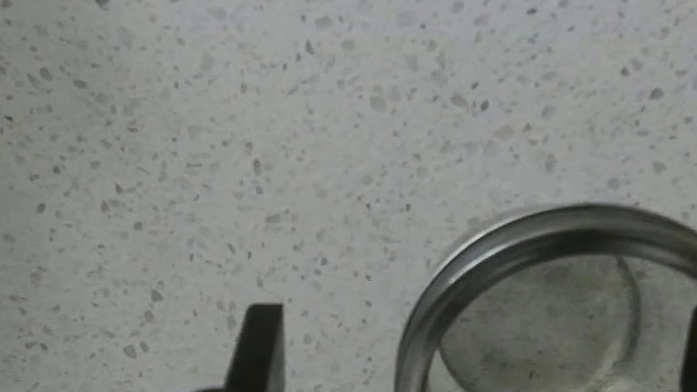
Query: Along the viewing direction, how far away is point x=403, y=69? Answer in inches. Number only.
Result: 8.7
Query: Checking: how far is point x=407, y=304 from point x=632, y=43? Answer in inches. Number only.
Result: 3.9
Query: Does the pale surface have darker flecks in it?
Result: Yes, grey flecks
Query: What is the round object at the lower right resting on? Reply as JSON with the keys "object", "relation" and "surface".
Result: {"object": "round metal object", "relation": "on", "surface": "speckled surface"}
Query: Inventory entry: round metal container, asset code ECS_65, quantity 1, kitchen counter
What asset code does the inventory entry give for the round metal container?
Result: ECS_65
Query: how far between point x=429, y=369 and the countertop @ x=143, y=140
Answer in inches. Number only.
Result: 4.4
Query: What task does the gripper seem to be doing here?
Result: Reaching for a round metal object
